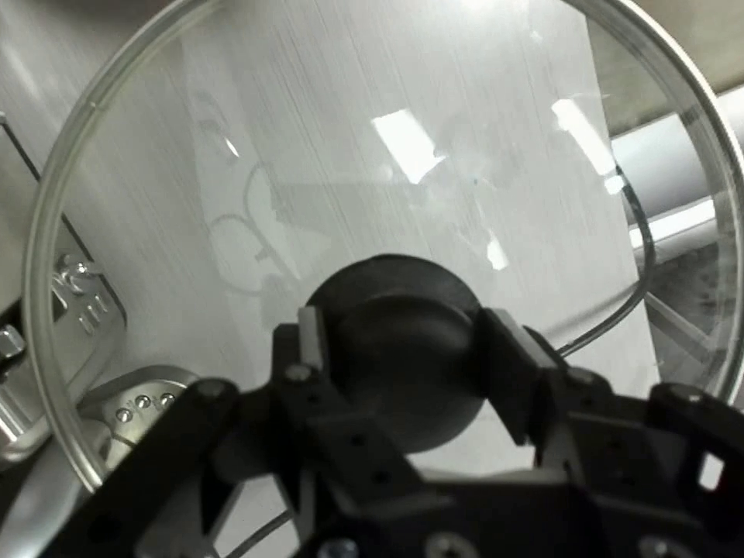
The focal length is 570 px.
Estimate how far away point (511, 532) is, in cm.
8.7
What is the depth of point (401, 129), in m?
0.443
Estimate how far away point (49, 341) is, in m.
0.220
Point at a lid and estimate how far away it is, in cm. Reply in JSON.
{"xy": [302, 136], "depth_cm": 44.7}
